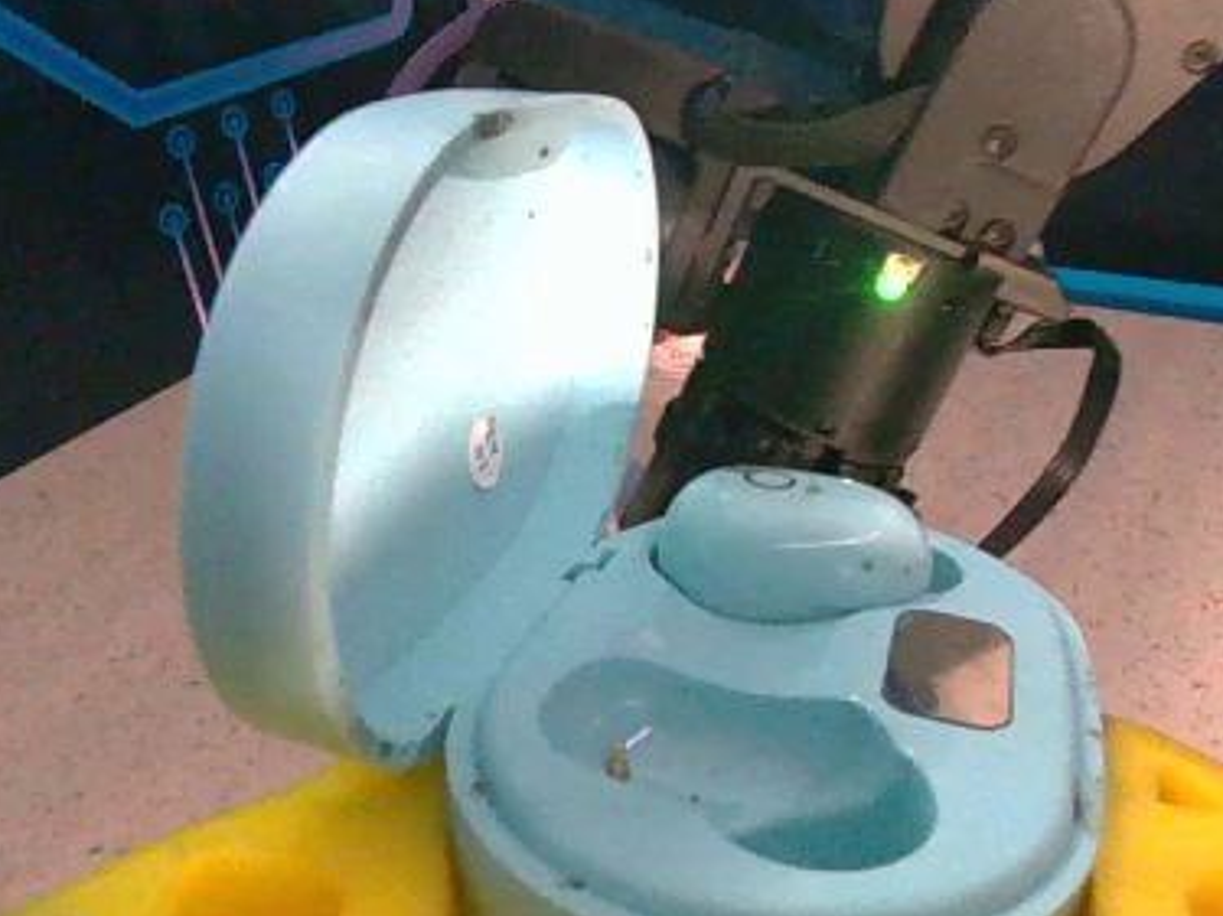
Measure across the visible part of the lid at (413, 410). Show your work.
Physical size ≈ 3.8 cm
Endpoints: (329, 749), (494, 91)
Size in pixels = √((494 − 329)² + (749 − 91)²) = 678 px
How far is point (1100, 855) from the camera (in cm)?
7.6
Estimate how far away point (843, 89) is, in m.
0.265
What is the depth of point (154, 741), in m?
0.441
